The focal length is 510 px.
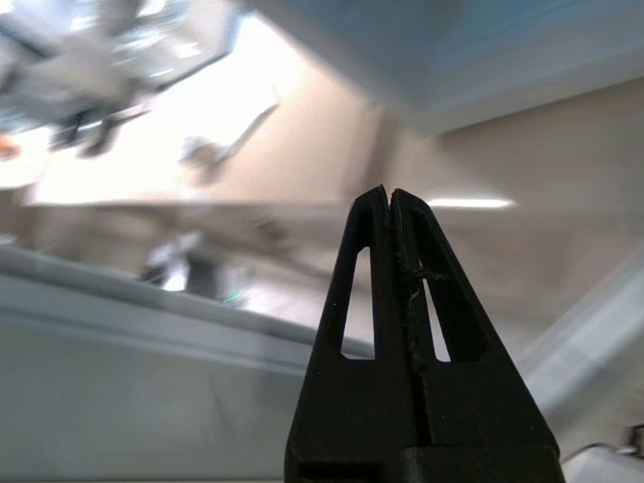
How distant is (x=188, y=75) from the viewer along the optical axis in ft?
3.34

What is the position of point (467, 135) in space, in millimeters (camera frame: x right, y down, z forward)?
(137, -100, 474)

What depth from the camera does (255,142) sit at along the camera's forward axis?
77.2 cm

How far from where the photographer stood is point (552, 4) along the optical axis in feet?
1.27

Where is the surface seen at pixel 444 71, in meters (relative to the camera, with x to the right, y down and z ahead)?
(0.110, -0.153, 0.453)

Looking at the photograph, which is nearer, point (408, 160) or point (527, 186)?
point (527, 186)

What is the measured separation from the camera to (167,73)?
3.388 ft

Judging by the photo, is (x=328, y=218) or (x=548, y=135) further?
(x=328, y=218)

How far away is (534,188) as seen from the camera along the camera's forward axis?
411 mm

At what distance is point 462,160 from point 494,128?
4.1 cm

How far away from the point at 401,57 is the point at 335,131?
0.20 metres

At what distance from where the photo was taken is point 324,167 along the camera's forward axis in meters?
0.63

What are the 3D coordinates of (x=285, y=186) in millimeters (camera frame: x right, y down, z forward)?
(-48, -72, 676)

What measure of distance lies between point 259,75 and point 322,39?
472 millimetres

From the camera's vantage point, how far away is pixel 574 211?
0.38 m

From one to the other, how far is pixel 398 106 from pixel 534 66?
115 millimetres

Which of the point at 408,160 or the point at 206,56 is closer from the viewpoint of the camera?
the point at 408,160

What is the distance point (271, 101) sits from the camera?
77.9cm

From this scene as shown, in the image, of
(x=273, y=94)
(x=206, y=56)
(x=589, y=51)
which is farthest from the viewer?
(x=206, y=56)

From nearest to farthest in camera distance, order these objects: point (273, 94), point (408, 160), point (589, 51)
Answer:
1. point (589, 51)
2. point (408, 160)
3. point (273, 94)

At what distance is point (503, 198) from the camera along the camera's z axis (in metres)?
0.43

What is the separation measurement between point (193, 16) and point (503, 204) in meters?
0.74

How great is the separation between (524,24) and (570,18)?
0.04 meters
